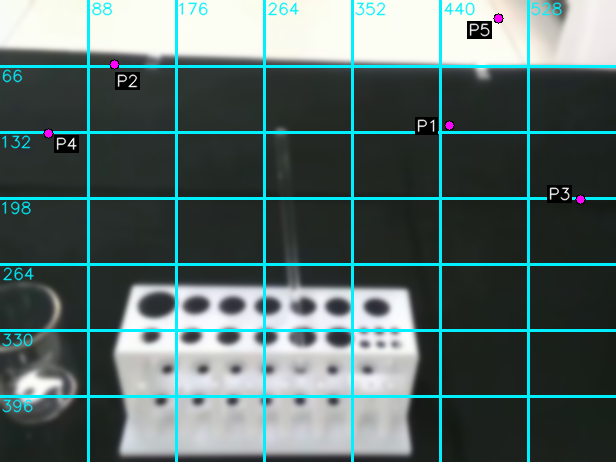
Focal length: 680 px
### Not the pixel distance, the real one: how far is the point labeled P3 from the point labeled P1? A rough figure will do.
about 205 millimeters

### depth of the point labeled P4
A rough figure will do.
about 883 millimeters

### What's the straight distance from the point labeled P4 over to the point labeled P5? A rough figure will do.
about 2554 millimeters

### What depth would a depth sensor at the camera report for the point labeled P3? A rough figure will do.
about 814 millimeters

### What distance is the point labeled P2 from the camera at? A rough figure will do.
about 1023 millimeters

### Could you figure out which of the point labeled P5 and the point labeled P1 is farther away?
the point labeled P5

